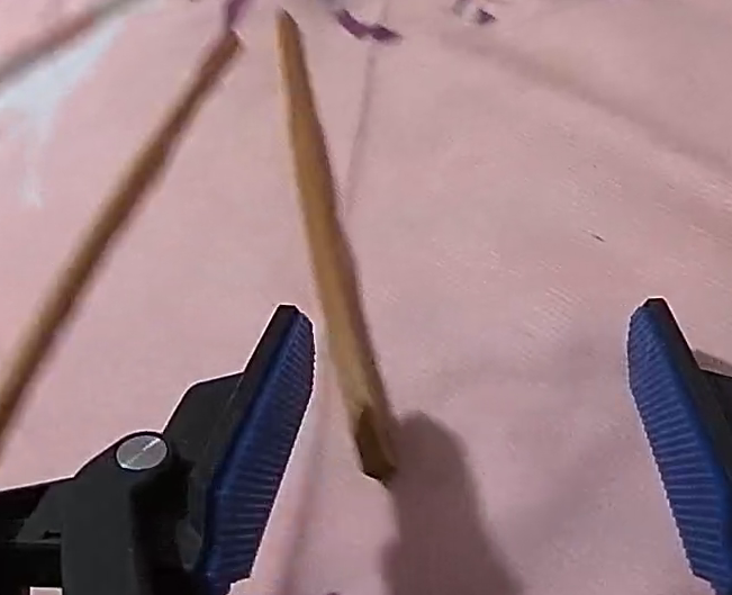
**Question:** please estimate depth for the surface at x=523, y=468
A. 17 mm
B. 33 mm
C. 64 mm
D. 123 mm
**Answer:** D. 123 mm

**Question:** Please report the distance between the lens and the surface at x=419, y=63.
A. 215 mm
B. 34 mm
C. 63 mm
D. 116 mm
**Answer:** A. 215 mm

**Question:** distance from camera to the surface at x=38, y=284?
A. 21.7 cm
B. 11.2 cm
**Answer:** A. 21.7 cm

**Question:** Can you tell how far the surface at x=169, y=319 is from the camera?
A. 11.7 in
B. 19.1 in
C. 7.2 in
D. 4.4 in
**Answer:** C. 7.2 in

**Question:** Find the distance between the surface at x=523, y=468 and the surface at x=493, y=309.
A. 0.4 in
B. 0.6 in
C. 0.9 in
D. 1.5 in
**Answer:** D. 1.5 in

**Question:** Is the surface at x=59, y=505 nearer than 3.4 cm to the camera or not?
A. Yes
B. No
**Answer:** B. No

